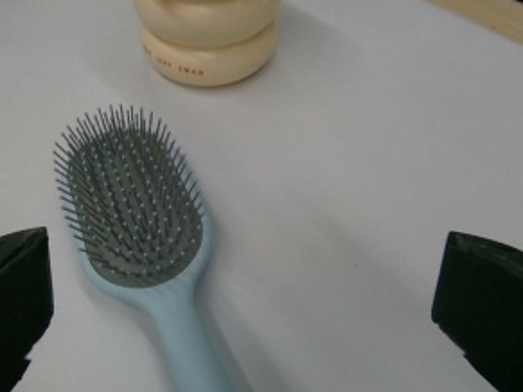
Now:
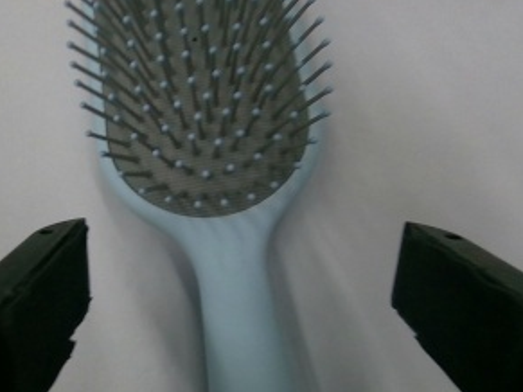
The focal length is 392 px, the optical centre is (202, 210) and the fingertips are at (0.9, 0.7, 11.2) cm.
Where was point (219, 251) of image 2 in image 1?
[164, 304]
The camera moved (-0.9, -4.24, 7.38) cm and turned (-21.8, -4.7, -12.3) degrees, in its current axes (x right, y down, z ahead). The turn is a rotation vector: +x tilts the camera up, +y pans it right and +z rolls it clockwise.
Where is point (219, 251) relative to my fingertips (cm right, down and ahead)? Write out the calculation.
In image 1: (164, 304)
Lens distortion: small
Without the rotation = (164, 304) rotated by (21.8, 4.7, 12.3) degrees = (194, 147)
Shift in y = 147 − 251 = -104 px
Pixels from centre = 147 − 210 = -63 px
Depth = (focal length × move down − pixels from centre × move ahead) ÷ shift = (392 × (-4.24) − (-63) × 7.38) ÷ (-104) = (-1662.08 − (-464.94)) ÷ (-104) = -1197.14 ÷ (-104) = 11.5 cm
Right of the camera = (x − centre x) × depth ÷ focal length = (219 − 202) × 11.5 ÷ 392 = 0.5 cm
Down from the camera = (y − centre y) × depth ÷ focal length = (251 − 210) × 11.5 ÷ 392 = 1.2 cm
Offset = (right, down, depth) − fingertips = (0.5, 1.2, 11.5) − (0.9, 0.7, 11.2) = (-0.4, 0.5, 0.3) cm
If I closed now, would that point be between the fingertips? yes
